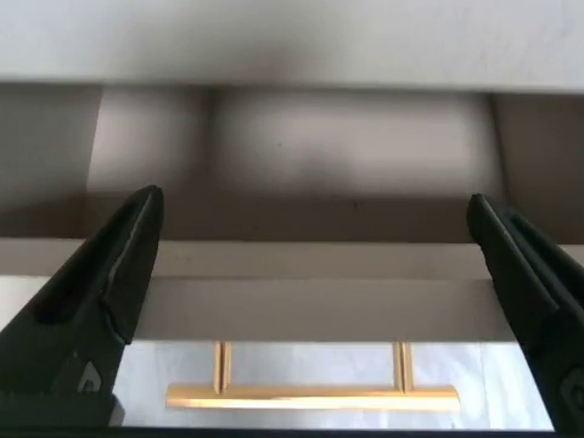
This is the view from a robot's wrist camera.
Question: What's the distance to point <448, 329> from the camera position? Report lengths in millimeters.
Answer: about 132 millimeters

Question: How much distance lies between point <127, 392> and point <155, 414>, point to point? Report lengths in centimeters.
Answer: about 5.0 centimeters

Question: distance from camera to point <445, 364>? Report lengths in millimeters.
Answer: about 656 millimeters

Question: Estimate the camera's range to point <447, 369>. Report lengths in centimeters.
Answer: about 65.4 centimeters

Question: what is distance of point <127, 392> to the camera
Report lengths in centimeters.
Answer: about 55.8 centimeters

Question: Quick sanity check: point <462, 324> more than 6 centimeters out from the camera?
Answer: yes

